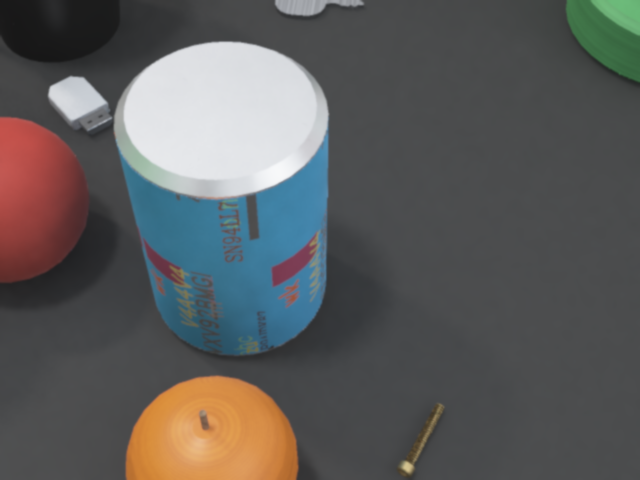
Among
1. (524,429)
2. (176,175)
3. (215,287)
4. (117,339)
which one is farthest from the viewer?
(117,339)

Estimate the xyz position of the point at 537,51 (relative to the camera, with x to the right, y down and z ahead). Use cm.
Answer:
(11.6, -10.1, 50.4)

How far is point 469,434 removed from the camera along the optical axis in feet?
1.216

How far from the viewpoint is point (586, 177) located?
0.451 metres

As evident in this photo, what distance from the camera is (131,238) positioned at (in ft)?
1.403

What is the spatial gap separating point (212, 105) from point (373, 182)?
5.51 inches

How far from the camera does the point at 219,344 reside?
1.247 ft

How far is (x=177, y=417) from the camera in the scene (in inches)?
12.40

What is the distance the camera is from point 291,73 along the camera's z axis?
1.096 ft

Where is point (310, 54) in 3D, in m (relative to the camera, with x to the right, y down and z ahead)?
(-0.005, -0.098, 0.501)

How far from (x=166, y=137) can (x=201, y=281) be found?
5.8 centimetres

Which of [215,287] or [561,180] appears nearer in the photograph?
[215,287]

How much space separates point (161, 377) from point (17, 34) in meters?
0.208

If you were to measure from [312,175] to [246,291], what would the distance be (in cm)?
5.5

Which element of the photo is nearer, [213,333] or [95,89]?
[213,333]

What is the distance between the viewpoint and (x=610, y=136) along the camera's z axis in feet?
1.531

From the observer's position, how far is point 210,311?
0.361 metres

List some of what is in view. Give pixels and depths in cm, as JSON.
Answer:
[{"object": "bolt", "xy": [419, 443], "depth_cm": 36.3}]
